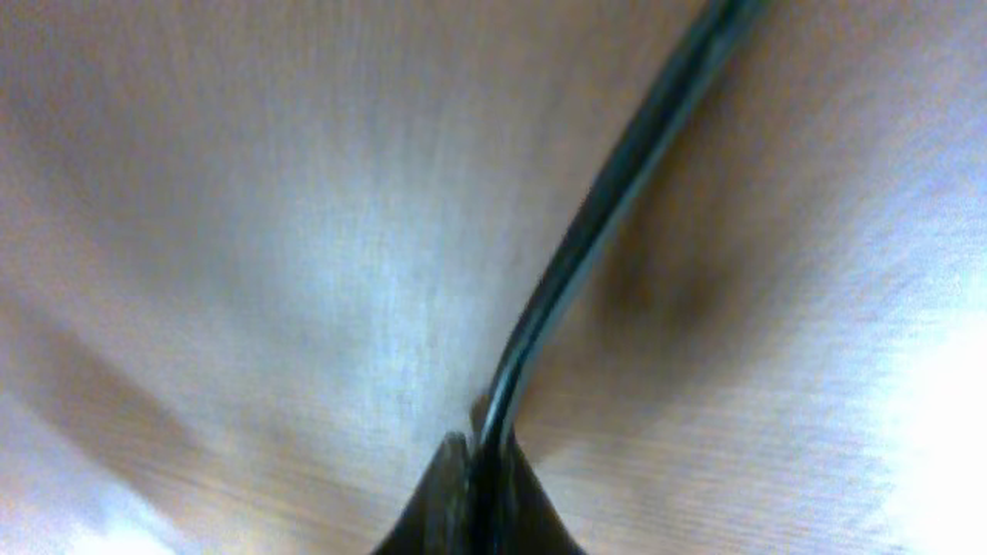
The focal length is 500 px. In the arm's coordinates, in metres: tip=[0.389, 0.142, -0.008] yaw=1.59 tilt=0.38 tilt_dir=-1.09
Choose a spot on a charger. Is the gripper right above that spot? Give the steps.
Charger: at (617, 202)
Going straight down, the gripper lands at: (495, 441)
Offset right in the image ≈ 0.015 m
Offset up in the image ≈ 0.054 m
Image right, in the arm's axes = (cos(yaw), sin(yaw)) = (cos(1.59), sin(1.59)) = (-0.019, 1.000)
Image up, in the arm's axes = (-sin(yaw), cos(yaw)) = (-1.000, -0.019)
Move = offset right * image right + offset up * image up = 0.015 * (-0.019, 1.000) + 0.054 * (-1.000, -0.019) = (-0.054, 0.014) m
Goal = tip + move = (0.389, 0.142) + (-0.054, 0.014) = (0.335, 0.156) m
Distance to move = sqrt((-0.054)^2 + 0.014^2) = 0.056 m
Lined up (within 0.02 m)? 0.056 >= 0.02, so no
